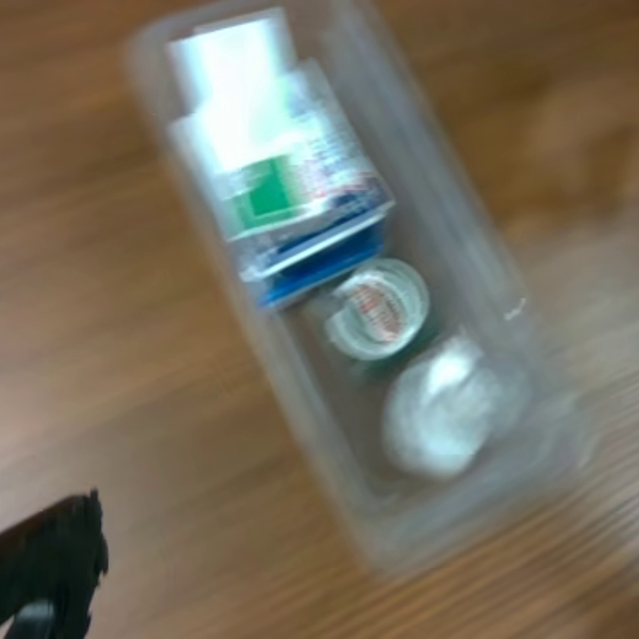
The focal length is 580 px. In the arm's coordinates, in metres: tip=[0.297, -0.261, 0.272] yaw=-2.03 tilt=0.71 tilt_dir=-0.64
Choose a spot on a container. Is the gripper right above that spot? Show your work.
Container: pixel (412, 513)
Spot straight below the gripper: (315, 479)
Gap right in the picture ≈ 0.064 m
Gap up in the picture ≈ -0.021 m
Picture right, in the arm's axes = (cos(yaw), sin(yaw)) = (cos(-2.03), sin(-2.03)) = (-0.443, -0.896)
Picture up, in the arm's axes = (-sin(yaw), cos(yaw)) = (0.896, -0.443)
Move = gap right · picture right + gap up · picture up = 0.064 · (-0.443, -0.896) + (-0.021) · (0.896, -0.443) = (-0.047, -0.048) m
Goal = tip + move = (0.297, -0.261) + (-0.047, -0.048) = (0.250, -0.309) m
Distance to move = √((-0.047)² + (-0.048)²) = 0.067 m
Lined up (within 0.02 m)? 0.067 ≥ 0.02, so no
